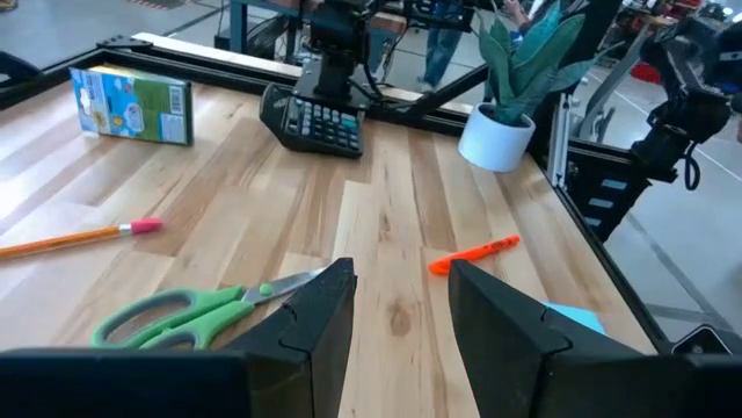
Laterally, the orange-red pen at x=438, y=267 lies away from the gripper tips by 54 millimeters right.
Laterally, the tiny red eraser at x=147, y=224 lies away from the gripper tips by 215 millimeters left.
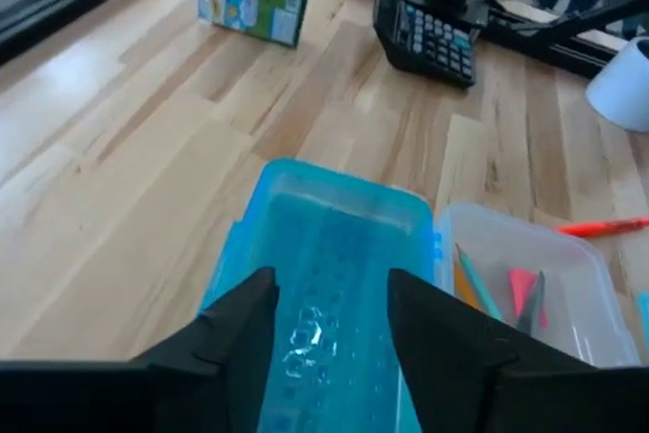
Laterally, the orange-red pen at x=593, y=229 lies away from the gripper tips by 260 millimeters right.
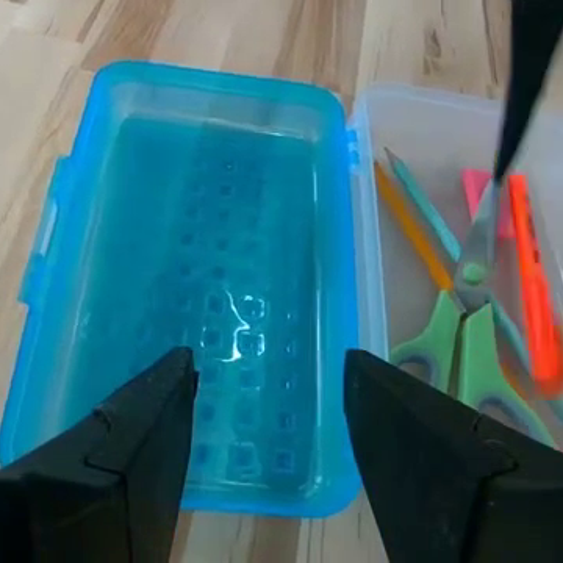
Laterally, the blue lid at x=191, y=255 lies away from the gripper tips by 31 millimeters left.
